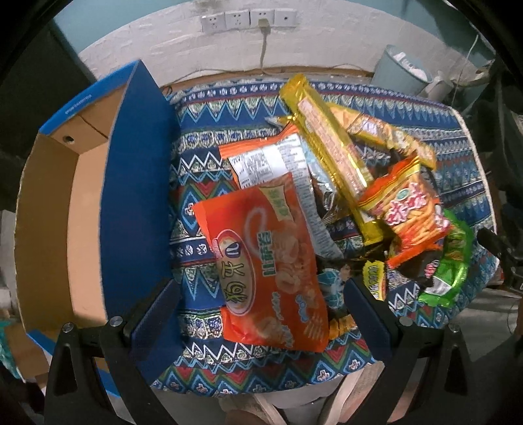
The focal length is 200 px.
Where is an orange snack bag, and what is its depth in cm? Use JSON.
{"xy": [255, 230], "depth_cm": 15.8}
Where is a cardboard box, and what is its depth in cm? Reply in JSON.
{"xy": [91, 232], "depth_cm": 21.7}
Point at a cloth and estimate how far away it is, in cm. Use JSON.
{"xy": [220, 112], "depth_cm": 23.2}
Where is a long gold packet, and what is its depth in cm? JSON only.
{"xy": [329, 142], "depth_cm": 19.4}
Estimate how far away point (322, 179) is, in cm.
20.6
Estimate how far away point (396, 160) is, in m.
0.168
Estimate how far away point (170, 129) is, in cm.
21.8
